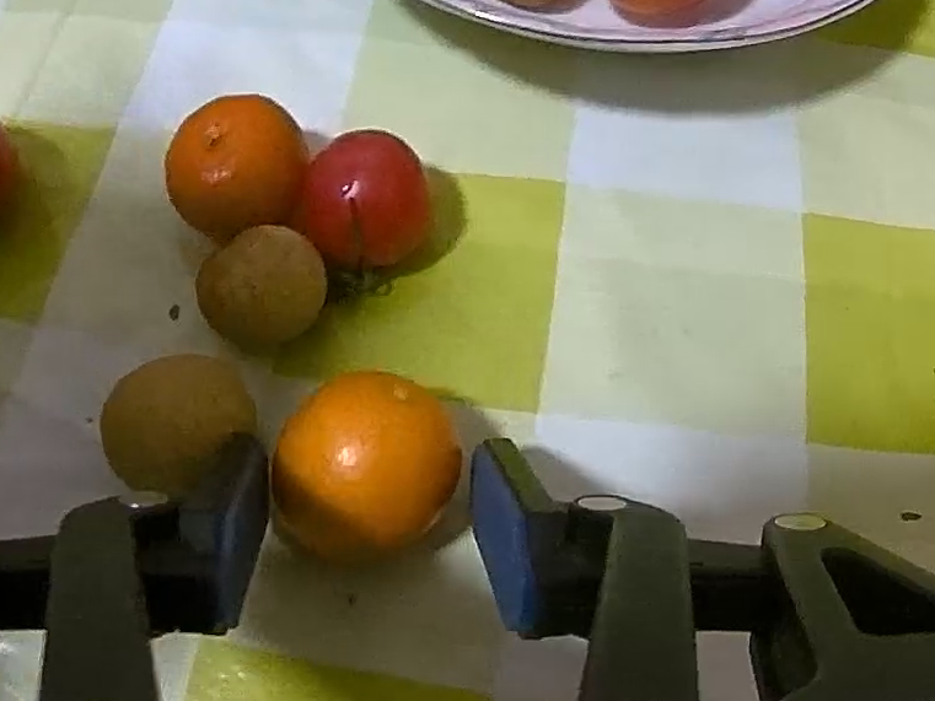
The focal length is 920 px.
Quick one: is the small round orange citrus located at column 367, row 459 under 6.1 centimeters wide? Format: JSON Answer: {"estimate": true}
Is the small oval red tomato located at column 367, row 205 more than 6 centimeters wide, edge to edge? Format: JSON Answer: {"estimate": false}
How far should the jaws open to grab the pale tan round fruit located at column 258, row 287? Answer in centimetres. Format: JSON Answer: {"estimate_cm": 2.6}
